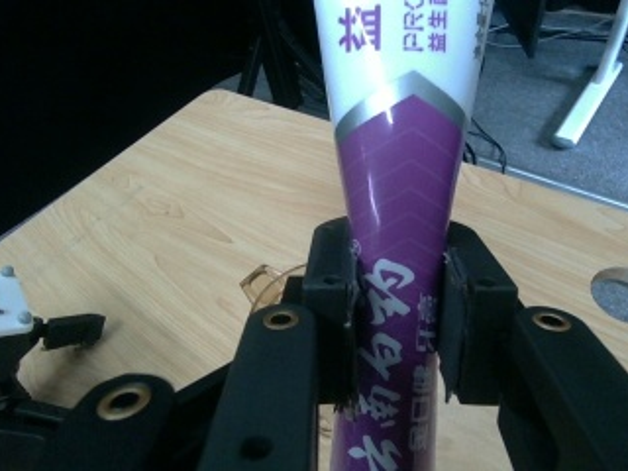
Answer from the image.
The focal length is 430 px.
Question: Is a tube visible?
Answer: yep

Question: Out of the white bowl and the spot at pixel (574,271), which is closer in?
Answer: not found

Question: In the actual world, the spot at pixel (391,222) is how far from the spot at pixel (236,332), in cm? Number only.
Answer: 29.2

